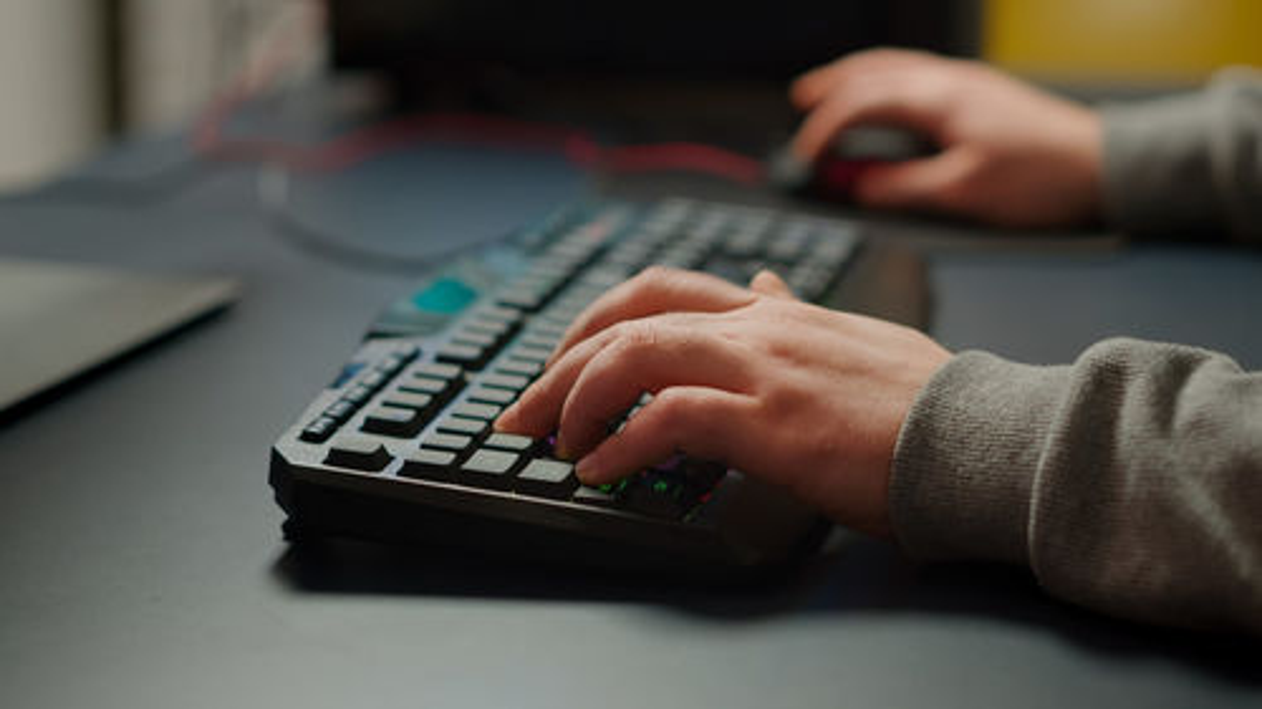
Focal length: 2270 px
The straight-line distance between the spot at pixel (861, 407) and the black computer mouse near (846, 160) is 22.9 inches.
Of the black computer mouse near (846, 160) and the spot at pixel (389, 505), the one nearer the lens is the spot at pixel (389, 505).
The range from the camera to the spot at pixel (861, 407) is 36.5 inches.
